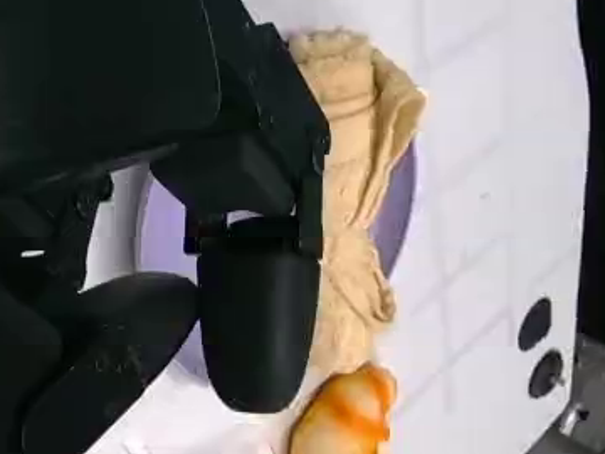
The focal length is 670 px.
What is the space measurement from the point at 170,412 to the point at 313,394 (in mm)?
124

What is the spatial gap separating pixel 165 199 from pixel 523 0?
31.9cm

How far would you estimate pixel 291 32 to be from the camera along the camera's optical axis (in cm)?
36.1

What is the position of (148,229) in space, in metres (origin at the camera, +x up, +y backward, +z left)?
(-0.001, -0.316, 0.074)

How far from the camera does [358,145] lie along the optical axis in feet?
1.081

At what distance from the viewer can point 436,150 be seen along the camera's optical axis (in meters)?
0.482

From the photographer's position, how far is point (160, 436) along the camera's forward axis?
0.372m

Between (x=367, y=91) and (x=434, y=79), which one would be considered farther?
(x=434, y=79)

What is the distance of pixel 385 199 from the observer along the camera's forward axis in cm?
43.4

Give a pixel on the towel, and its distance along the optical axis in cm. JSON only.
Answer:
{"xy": [357, 190], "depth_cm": 34.0}

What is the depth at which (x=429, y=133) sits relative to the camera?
18.50 inches

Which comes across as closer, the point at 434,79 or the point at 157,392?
the point at 157,392

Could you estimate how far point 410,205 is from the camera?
44.1 cm

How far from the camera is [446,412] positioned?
612 mm

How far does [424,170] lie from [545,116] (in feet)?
0.514

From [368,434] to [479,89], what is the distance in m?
0.257

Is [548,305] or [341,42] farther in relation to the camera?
[548,305]

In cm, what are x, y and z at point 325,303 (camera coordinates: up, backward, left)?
(-4.2, -35.8, -1.2)
